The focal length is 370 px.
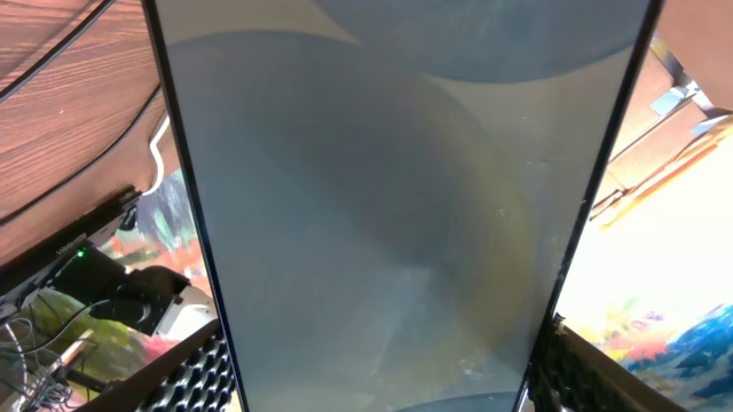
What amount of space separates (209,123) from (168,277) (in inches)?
19.51

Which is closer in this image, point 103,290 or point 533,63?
point 533,63

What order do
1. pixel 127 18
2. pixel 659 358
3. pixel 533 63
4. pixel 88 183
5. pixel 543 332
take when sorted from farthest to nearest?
1. pixel 659 358
2. pixel 88 183
3. pixel 127 18
4. pixel 543 332
5. pixel 533 63

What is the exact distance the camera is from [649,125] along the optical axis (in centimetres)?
88.4

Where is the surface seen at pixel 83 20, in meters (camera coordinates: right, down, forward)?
(-0.198, -0.130, 0.256)

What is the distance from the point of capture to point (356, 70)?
61 mm

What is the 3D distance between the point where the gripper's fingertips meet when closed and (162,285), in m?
0.460

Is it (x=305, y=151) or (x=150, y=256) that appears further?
(x=150, y=256)

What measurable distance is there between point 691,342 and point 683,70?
2.795ft

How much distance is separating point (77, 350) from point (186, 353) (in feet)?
5.927

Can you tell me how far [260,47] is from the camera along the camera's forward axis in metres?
0.059

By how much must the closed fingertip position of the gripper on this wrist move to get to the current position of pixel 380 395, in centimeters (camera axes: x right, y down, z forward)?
(0.4, 1.5, 0.0)

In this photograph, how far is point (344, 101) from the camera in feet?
0.207

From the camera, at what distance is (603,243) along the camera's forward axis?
3.343 feet

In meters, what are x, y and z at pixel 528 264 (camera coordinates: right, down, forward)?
(0.034, 0.012, 0.077)

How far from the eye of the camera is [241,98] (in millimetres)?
63

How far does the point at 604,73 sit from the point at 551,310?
0.050 metres

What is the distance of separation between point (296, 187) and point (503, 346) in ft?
0.200

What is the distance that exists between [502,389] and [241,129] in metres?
0.087

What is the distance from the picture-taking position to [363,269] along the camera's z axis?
0.256 feet

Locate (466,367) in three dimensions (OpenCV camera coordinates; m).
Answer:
(0.024, 0.039, 0.091)

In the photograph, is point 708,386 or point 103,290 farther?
point 708,386

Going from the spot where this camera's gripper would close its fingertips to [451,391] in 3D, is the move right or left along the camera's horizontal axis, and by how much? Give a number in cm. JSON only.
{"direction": "right", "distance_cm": 2.3}

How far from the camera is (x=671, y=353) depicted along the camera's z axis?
1164 millimetres

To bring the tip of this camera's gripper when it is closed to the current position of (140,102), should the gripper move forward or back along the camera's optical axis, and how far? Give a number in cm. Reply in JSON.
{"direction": "forward", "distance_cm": 31.8}

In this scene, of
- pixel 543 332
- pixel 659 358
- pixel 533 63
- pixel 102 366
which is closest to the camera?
pixel 533 63

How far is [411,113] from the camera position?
64 mm
